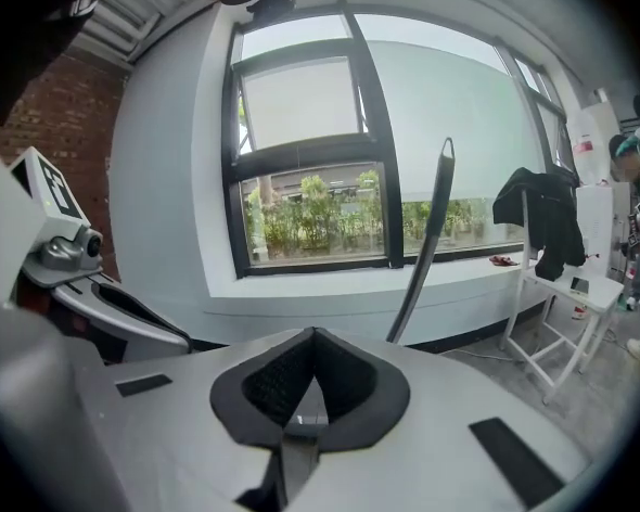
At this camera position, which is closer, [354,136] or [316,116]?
[354,136]

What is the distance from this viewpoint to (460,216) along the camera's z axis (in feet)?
2.66

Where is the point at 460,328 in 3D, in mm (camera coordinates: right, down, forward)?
(651, 340, 591)

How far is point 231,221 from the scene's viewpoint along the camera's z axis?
843 mm

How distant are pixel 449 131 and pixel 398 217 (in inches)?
27.16

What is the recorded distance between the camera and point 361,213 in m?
0.89

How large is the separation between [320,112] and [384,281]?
1028mm

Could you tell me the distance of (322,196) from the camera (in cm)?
89.4

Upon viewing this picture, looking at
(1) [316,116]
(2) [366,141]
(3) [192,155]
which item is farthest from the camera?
(1) [316,116]

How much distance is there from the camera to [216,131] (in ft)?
2.27

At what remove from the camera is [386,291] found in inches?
23.35

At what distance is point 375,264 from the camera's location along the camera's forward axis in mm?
858

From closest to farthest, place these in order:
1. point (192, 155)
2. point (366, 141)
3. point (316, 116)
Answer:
point (192, 155)
point (366, 141)
point (316, 116)

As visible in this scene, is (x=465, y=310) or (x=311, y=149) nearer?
(x=465, y=310)

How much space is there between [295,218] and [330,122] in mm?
628

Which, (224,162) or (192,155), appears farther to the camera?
(224,162)

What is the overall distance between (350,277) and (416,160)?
749mm

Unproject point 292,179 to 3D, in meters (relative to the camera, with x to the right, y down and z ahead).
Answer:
(-0.161, -0.445, 0.888)

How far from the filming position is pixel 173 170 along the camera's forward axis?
1.873 feet

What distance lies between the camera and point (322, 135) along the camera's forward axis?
83.0 cm

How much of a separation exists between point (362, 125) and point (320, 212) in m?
0.59

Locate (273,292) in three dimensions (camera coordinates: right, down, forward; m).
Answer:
(-0.200, 0.159, 0.690)

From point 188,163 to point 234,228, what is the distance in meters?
0.42
